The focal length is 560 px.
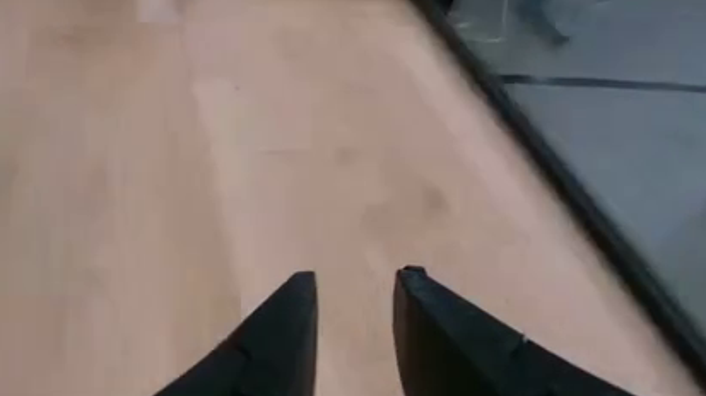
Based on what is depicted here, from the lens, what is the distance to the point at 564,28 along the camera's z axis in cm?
314.1

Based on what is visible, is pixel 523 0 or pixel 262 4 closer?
pixel 262 4

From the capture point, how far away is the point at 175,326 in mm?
324

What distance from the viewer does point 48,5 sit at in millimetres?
514

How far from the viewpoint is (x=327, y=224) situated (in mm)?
420

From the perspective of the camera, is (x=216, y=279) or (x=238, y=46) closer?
(x=216, y=279)

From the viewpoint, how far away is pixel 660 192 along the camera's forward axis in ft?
7.415

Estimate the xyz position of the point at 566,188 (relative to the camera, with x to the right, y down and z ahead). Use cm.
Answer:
(19.1, -0.9, 51.7)

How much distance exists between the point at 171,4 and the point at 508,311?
0.458m

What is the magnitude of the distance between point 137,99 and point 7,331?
230 millimetres

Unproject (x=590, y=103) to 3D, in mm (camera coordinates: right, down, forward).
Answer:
(1076, -435, 2627)

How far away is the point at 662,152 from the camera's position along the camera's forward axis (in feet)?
8.159

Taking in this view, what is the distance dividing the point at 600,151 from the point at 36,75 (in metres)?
2.301

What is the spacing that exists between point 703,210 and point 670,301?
6.947ft

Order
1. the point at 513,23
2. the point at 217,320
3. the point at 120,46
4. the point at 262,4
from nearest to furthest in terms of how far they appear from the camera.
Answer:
the point at 217,320
the point at 120,46
the point at 262,4
the point at 513,23

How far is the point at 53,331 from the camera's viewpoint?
11.76 inches

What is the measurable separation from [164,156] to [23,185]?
0.104m

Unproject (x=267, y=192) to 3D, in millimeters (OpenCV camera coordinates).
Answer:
(-68, -5, 425)

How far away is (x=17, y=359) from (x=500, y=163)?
427 millimetres

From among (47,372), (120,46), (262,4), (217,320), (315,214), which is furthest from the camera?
(262,4)

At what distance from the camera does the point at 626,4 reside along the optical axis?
3.621 m

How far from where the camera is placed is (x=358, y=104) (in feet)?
1.780

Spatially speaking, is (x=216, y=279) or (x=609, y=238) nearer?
(x=216, y=279)
